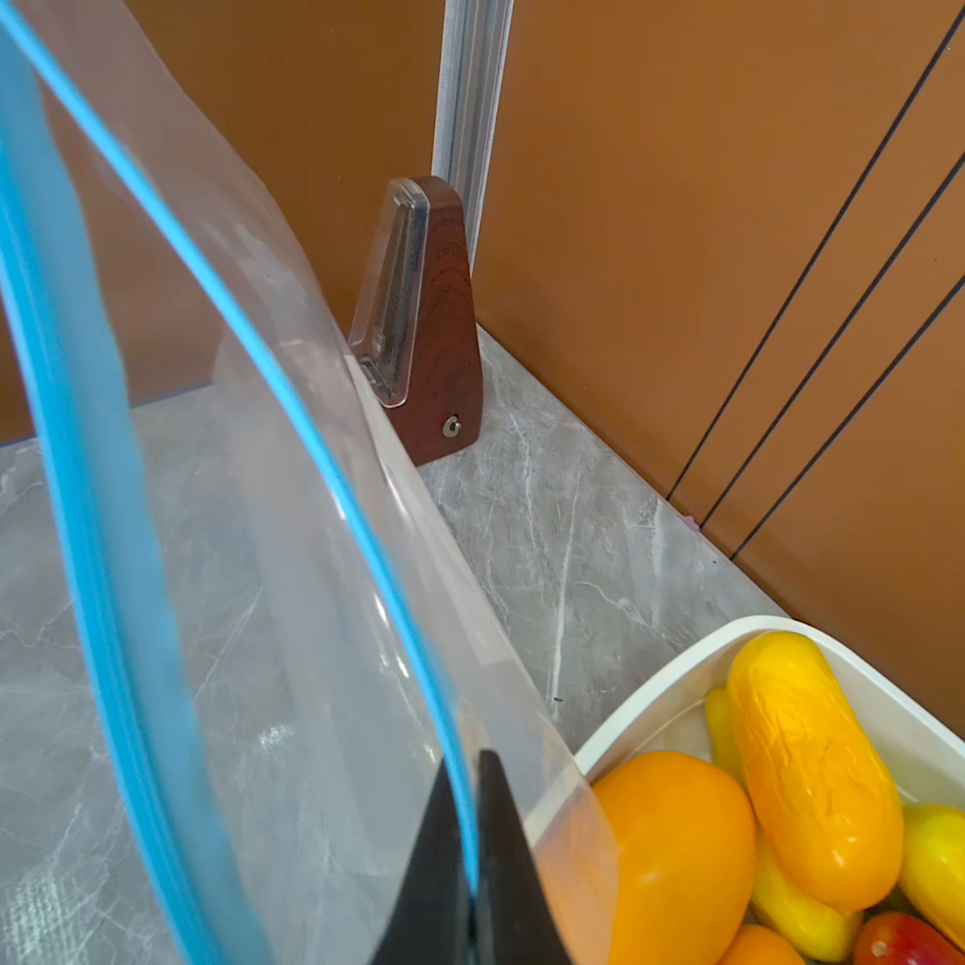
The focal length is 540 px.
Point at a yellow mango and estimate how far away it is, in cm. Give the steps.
Pixel: (818, 775)
Edges: (753, 805), (868, 740)
Size in pixels = √((868 − 753)² + (805 − 740)²) = 132 px
Actual size ≈ 6.1 cm
Distance from the camera = focal length × actual size ÷ size in pixels = 540 × 6.1 ÷ 132 = 25.0 cm
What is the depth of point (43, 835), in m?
0.270
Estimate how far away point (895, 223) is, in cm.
30.8
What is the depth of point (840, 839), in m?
0.232
